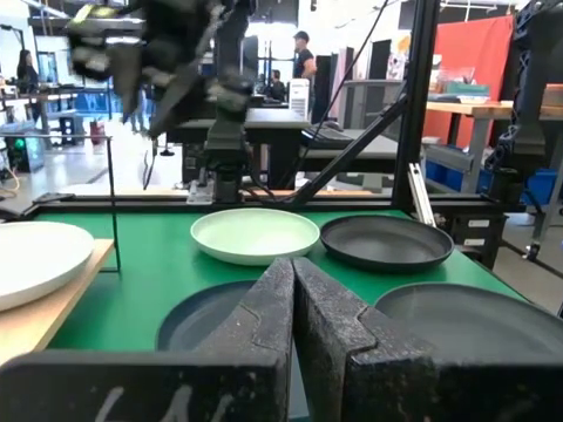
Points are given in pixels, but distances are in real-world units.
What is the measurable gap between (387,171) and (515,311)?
67.7cm

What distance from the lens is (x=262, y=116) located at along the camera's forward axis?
1.192 meters

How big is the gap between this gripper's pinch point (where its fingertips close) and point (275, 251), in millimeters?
484

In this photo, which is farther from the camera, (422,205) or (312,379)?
(422,205)

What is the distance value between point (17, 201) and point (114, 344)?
3551 mm

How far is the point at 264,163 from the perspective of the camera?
1.107 m

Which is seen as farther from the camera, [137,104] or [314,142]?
[314,142]

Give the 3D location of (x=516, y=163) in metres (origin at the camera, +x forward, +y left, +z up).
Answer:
(0.760, -0.453, 0.092)

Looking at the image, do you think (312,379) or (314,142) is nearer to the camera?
(312,379)

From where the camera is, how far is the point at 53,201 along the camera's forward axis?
2.401ft

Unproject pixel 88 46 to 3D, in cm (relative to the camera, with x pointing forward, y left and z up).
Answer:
(34.1, 18.0, 15.3)

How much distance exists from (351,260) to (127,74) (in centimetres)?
37.3

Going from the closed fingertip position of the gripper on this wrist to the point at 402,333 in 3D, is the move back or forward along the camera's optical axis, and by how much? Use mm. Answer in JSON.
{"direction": "back", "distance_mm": 45}

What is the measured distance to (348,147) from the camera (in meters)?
0.786

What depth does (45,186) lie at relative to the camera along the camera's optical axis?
355.0 centimetres

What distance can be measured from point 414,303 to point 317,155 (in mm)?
688

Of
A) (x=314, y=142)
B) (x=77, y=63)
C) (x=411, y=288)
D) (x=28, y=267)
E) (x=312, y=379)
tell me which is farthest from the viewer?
(x=314, y=142)

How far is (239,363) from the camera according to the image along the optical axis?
3.5cm

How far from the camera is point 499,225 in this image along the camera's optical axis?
832 millimetres

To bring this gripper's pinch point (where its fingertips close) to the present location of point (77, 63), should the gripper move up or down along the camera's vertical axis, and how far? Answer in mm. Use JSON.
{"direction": "up", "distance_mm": 160}

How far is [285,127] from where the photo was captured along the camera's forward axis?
1.070 meters

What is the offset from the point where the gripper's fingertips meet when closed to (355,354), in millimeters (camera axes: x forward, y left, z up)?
(-53, -8, -1)

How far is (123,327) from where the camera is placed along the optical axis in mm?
392

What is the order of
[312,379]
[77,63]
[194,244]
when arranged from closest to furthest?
[312,379]
[77,63]
[194,244]

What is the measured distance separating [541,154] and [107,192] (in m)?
0.879

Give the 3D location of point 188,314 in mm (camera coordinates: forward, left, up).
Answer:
(393, 99, -110)

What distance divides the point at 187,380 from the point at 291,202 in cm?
75.5
